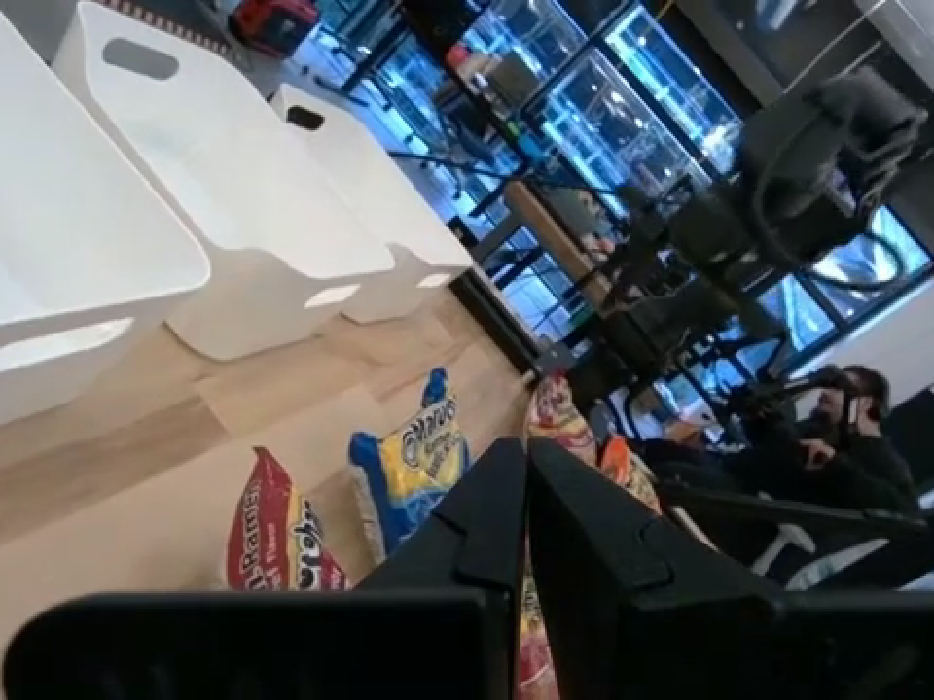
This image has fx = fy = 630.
**What three-part shift, in the hand's frame, reaches the bin near (20, 259)?**
Left by 209 mm, up by 1 mm, forward by 178 mm.

